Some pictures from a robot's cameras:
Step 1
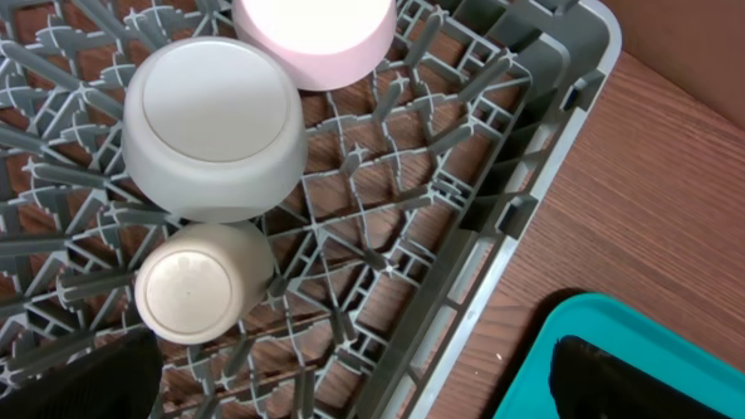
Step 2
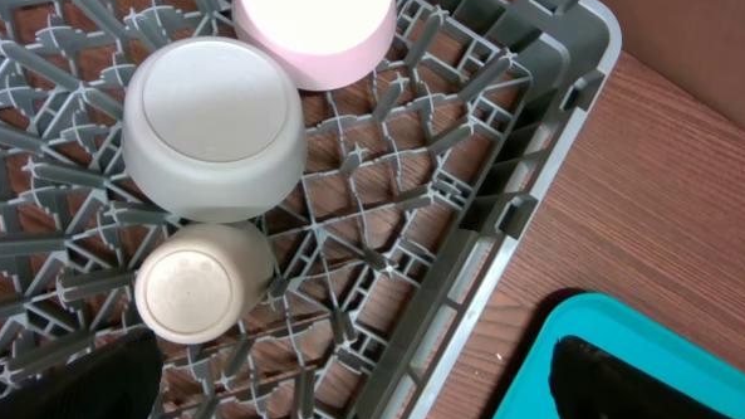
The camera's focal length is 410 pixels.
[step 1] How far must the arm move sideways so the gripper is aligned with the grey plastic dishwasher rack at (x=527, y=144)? Right: 128 millimeters
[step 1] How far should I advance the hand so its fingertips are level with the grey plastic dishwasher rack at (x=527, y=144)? 226 millimeters
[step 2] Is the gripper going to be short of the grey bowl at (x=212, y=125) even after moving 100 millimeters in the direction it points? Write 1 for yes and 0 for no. 1
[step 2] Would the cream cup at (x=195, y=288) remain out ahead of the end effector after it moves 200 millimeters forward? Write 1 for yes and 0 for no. 0
